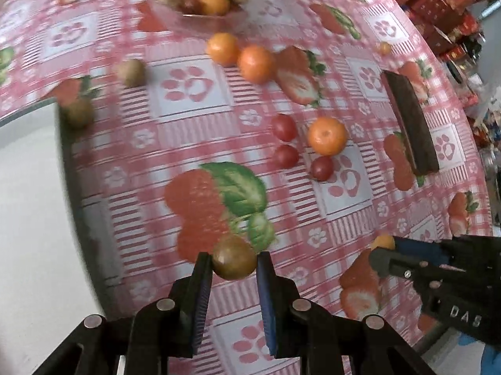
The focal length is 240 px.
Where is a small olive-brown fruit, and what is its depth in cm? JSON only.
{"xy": [234, 257], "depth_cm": 11.7}
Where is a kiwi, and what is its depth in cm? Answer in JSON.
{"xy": [77, 112], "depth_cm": 16.5}
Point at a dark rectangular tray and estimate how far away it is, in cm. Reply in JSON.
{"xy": [411, 125], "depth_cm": 27.4}
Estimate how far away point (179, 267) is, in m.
0.185
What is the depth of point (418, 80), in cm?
30.0
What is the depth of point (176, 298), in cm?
8.8
